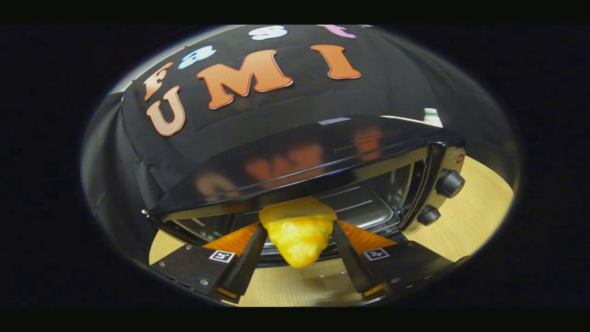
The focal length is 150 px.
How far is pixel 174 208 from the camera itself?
12.5 cm

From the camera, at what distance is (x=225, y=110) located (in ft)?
1.697

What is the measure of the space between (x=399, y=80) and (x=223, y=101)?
31.54 inches

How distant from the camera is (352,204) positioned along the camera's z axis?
0.227m

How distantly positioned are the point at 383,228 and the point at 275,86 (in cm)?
59.6

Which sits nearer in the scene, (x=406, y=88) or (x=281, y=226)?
(x=281, y=226)

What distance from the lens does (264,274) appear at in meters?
0.200

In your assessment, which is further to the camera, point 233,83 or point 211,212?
point 233,83

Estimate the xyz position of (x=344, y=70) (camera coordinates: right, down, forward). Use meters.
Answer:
(0.186, -0.471, 0.447)

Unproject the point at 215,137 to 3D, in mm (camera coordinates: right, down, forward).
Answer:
(-367, -176, 580)

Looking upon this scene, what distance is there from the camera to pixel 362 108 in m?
0.536

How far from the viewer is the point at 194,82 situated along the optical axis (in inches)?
16.34

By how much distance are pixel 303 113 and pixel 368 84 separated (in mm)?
325

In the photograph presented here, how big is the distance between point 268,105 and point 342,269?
612 mm

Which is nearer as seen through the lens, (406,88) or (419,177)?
(419,177)

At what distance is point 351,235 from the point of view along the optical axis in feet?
0.352

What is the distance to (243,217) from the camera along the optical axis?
27.5 cm

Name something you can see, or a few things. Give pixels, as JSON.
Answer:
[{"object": "open glossy black toaster oven", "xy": [322, 157]}, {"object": "light wooden table", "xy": [475, 216]}]
